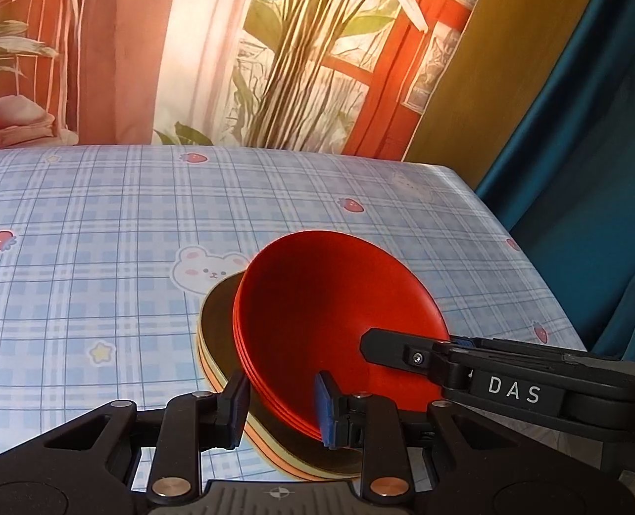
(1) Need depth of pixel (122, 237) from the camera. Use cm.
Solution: 27.3
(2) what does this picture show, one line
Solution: A black gripper at a stack of red bowls and other round dishes on a plaid-covered table.
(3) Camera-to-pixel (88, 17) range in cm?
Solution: 30.9
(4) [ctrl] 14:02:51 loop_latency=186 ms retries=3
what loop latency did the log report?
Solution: The log reports a loop latency of 186 ms.
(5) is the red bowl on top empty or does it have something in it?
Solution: The red bowl is empty.
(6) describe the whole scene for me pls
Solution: A black two-jaw gripper is reaching over a table covered in a blue and white plaid cloth with cartoon prints. In front of it are red bowls leaning on a stack of round dishes, the top one dark inside. Behind the table there's a backdrop with plants and orange-red framing, plus a teal curtain on the right.
